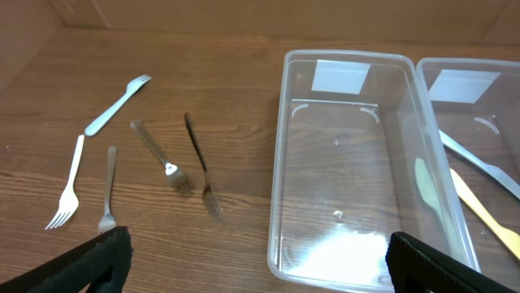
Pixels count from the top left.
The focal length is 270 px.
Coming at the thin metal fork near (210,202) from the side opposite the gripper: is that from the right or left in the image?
left
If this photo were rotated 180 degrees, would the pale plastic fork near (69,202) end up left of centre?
no
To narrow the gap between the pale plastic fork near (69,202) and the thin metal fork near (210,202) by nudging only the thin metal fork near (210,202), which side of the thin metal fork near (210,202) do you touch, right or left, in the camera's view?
right
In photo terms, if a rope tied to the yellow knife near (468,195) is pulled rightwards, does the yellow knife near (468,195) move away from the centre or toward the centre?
away from the centre
